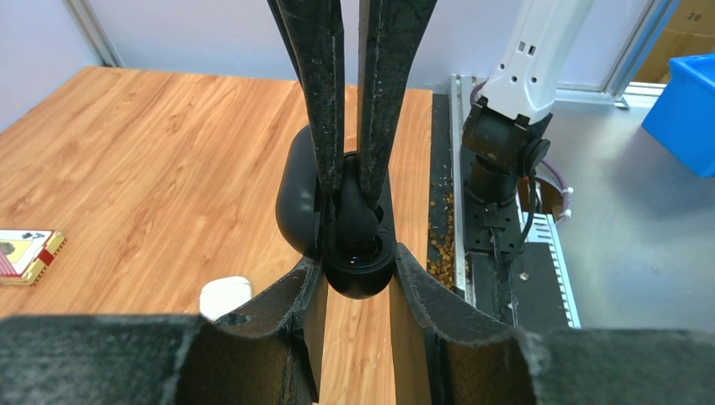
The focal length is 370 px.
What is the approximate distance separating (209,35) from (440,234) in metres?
0.60

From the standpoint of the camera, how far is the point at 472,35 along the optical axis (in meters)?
0.65

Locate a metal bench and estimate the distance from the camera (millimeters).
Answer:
(641,253), 442 millimeters

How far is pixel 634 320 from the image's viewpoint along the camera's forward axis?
1.266 feet

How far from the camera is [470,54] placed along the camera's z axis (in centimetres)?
68.0

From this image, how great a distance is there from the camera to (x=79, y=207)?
491mm

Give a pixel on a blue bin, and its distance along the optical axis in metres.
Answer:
(683, 110), 0.529 metres

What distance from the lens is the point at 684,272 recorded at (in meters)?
0.42

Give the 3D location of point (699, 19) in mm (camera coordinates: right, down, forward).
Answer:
(1287, -715, 1390)

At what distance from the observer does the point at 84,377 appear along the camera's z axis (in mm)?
31

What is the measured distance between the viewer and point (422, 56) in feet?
2.28

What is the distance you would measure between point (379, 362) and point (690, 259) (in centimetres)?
39.8

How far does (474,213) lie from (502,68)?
0.603ft

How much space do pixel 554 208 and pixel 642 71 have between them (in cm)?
157.9

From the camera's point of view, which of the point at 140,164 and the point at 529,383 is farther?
the point at 140,164

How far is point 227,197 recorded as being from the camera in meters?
0.50

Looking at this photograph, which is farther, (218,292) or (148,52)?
(148,52)

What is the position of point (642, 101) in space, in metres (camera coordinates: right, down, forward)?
(0.504, -0.189, 0.653)
